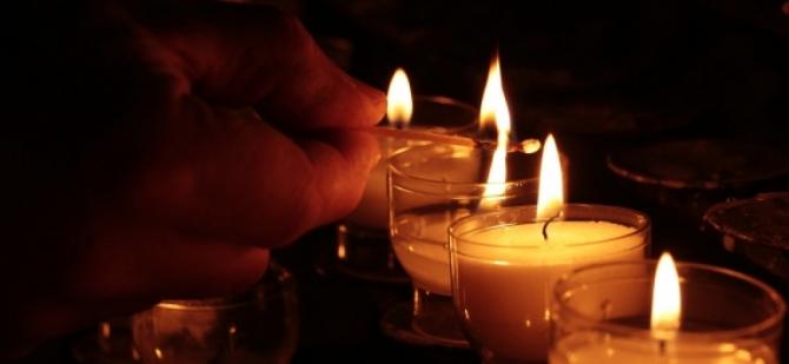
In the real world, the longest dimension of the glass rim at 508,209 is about 5.5 cm.
